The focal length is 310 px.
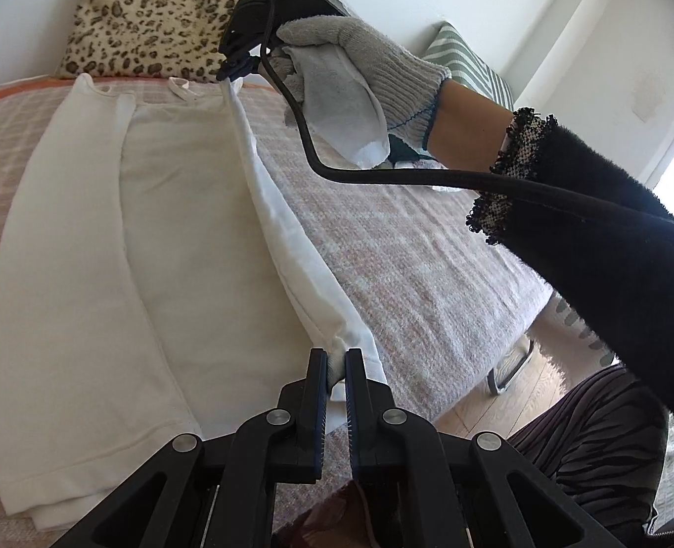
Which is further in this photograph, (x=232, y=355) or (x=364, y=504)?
(x=364, y=504)

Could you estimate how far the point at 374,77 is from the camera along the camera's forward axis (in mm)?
166

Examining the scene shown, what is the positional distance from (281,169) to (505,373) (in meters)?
0.931

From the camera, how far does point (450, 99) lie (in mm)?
163

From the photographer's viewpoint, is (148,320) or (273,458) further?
(148,320)

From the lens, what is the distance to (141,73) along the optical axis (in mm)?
356

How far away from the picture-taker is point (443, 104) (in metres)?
0.165

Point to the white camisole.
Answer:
(93, 257)

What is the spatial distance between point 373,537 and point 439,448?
50.9 centimetres

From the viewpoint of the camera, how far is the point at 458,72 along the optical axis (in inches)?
27.42

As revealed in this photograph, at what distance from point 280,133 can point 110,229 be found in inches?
11.20

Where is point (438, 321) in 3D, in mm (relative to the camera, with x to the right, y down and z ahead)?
(86, 40, 245)

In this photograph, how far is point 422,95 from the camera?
0.163 m

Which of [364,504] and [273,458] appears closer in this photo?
[273,458]

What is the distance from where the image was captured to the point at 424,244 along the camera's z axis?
0.332m

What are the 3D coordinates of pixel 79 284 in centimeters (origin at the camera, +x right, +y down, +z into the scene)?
(-13.7, 0.5, 11.9)

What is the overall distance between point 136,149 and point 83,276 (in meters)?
0.149

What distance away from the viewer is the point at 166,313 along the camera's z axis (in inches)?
5.48
